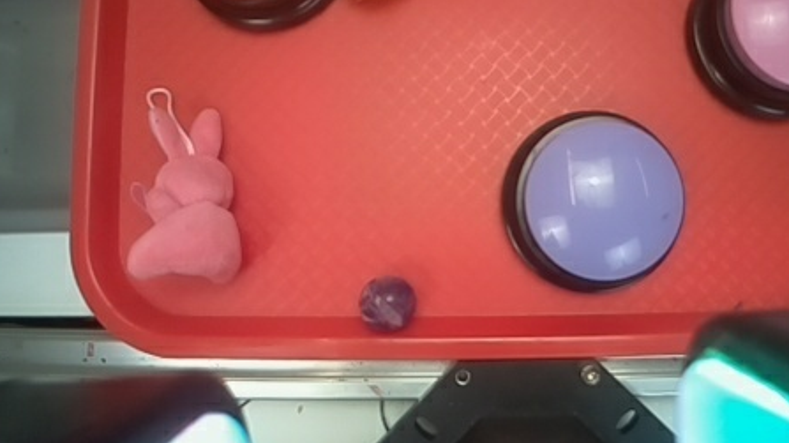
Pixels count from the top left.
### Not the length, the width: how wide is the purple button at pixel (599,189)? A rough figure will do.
8 centimeters

